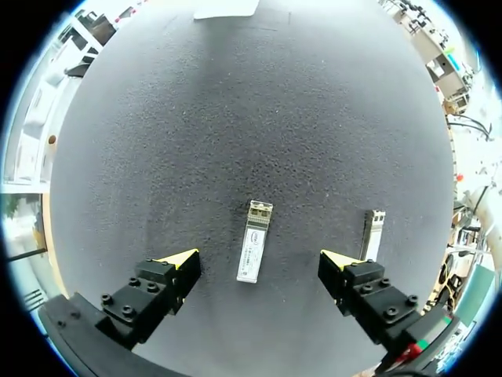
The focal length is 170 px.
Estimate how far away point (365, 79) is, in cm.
11.7
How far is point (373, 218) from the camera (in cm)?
10.7
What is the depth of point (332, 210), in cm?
11.1
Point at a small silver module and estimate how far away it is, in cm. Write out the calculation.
Pixel: (260, 211)
Edges: (243, 240), (264, 244)
Apparent span = sqrt((264 - 243)**2 + (244 - 240)**2) = 21 px
Physical span ~ 1.3 cm
Distance = focal length * physical span / apparent span = 170 * 1.3 / 21 = 10.5 cm
